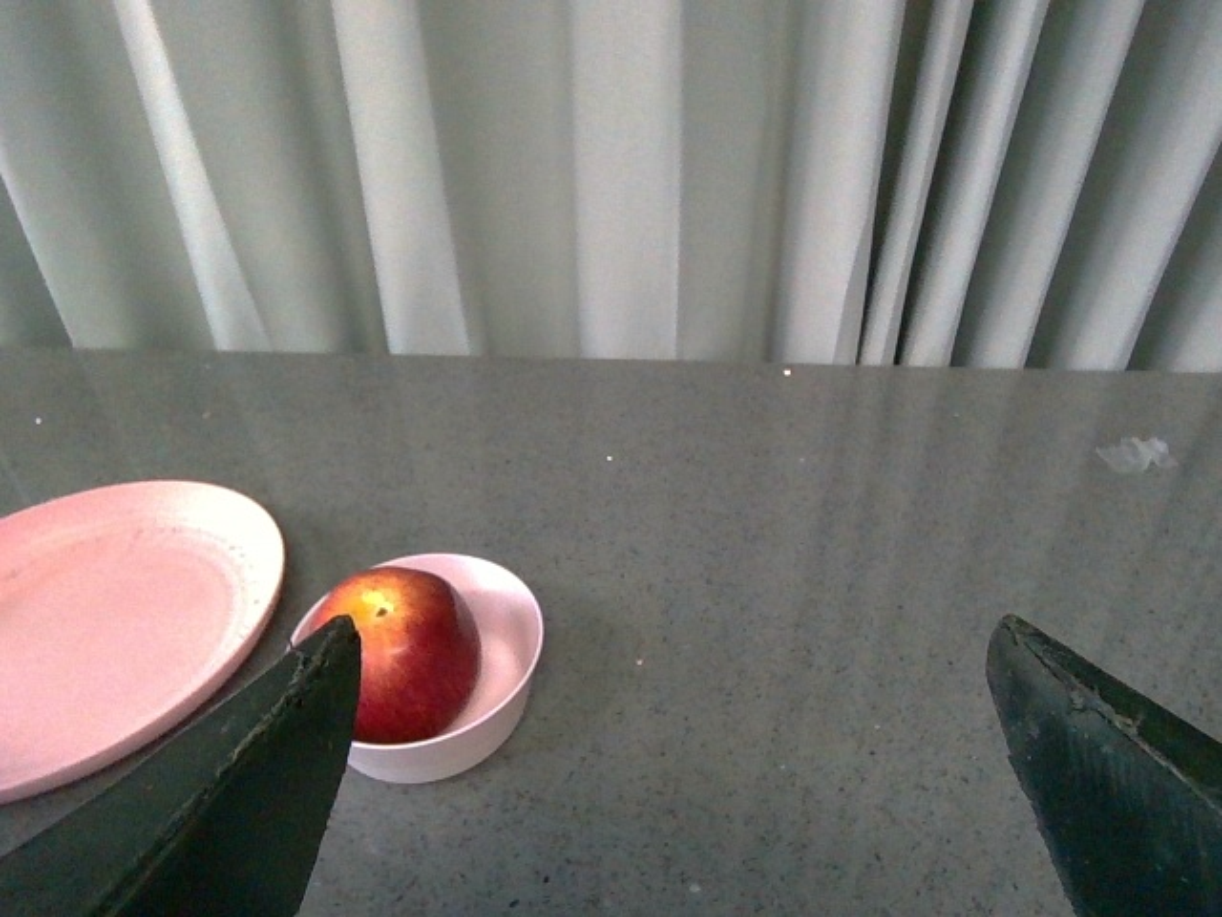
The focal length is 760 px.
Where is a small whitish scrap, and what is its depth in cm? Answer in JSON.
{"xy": [1138, 453], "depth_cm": 58.2}
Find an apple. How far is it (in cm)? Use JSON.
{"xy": [400, 652], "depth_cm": 33.0}
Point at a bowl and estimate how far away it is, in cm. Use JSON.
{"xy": [501, 633], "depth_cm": 40.2}
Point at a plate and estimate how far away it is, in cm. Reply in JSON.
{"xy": [113, 614], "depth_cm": 43.5}
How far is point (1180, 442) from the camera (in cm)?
59.6
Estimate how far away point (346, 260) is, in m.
0.720
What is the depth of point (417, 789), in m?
0.345
